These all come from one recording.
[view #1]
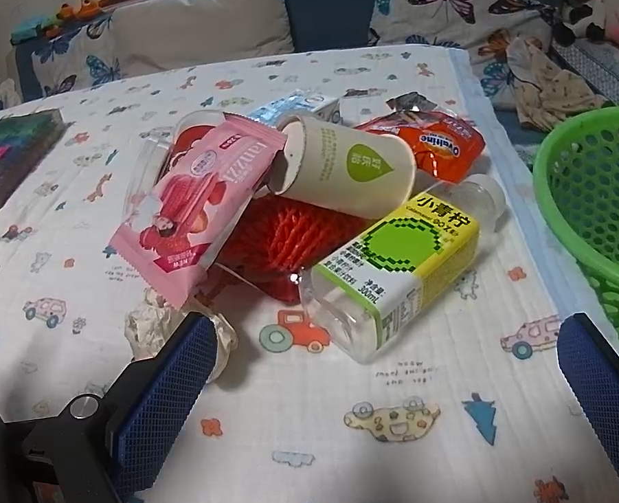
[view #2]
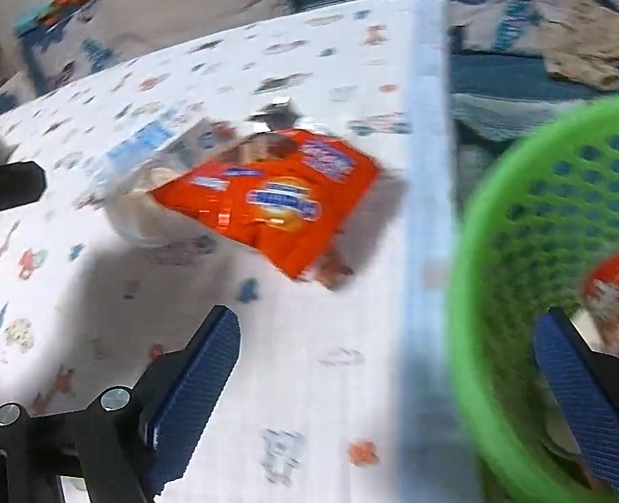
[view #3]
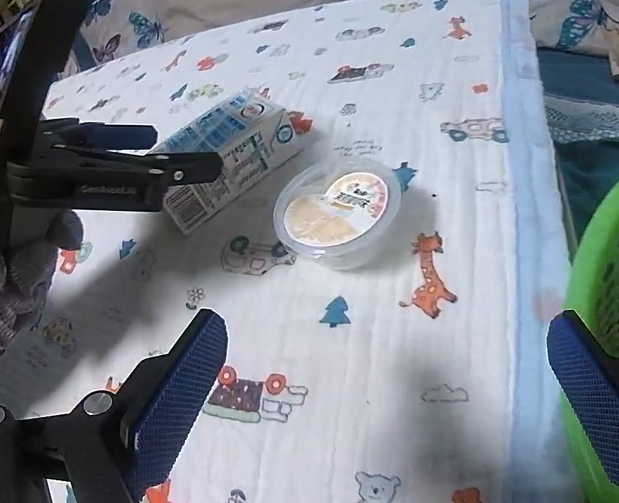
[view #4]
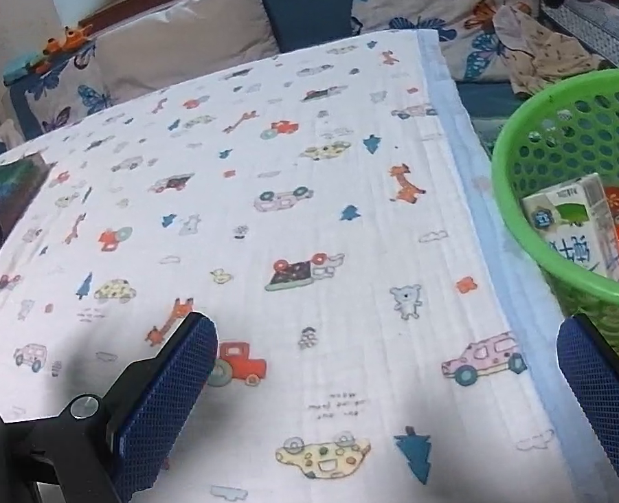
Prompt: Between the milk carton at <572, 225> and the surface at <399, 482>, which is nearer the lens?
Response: surface at <399, 482>

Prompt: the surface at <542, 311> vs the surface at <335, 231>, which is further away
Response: surface at <335, 231>

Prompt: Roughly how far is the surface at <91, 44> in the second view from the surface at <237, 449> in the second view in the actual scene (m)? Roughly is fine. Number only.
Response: 1.45

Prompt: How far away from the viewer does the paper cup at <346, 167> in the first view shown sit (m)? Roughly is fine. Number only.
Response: 0.26

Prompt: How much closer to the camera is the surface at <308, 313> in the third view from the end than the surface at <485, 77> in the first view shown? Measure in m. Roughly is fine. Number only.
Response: 0.83

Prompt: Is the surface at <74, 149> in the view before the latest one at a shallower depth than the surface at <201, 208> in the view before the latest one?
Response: Yep

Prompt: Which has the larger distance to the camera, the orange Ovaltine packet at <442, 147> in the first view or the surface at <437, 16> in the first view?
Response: surface at <437, 16> in the first view

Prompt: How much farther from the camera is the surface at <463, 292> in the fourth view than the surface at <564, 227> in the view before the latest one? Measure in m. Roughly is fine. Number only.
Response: 0.05

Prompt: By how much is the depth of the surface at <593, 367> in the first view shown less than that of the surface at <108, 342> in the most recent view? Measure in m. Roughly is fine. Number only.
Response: 0.23

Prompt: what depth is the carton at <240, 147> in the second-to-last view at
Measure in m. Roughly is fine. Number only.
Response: 0.28

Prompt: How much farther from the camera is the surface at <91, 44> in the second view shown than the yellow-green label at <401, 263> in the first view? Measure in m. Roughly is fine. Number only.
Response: 0.94

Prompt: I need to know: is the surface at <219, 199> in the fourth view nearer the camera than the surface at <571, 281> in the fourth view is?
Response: Nope

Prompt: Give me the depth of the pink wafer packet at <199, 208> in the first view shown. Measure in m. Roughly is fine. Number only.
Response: 0.25

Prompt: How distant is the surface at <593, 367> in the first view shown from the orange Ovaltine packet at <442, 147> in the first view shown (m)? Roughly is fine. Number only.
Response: 0.26

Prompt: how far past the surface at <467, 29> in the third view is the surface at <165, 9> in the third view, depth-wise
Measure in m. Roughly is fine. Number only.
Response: 0.76

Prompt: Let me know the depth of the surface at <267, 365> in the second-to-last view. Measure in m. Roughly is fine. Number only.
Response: 0.21

